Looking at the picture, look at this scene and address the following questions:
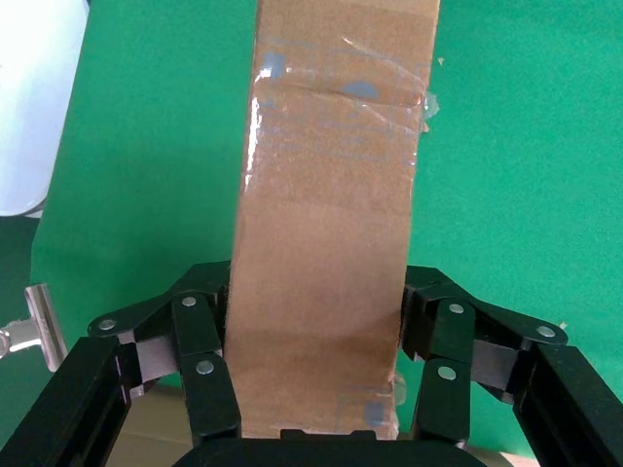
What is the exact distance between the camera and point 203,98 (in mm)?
396

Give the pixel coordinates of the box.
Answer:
[329, 225]

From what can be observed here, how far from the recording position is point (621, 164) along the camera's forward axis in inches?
16.11

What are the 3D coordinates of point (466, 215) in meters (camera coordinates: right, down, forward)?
(0.144, -0.017, 0.408)

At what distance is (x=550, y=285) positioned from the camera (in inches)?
16.06

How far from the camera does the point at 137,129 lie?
0.394 m

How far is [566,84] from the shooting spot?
0.410 m

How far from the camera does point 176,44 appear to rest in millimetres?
398

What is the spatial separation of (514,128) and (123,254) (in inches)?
15.15

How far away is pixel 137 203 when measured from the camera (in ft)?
1.280

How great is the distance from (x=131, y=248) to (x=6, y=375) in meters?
1.075

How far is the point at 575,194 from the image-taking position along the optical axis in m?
0.409

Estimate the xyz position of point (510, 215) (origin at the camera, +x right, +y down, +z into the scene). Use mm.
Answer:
(185, -17, 409)

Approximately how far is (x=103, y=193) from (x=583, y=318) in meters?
0.465

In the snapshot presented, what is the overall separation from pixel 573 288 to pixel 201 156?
368mm
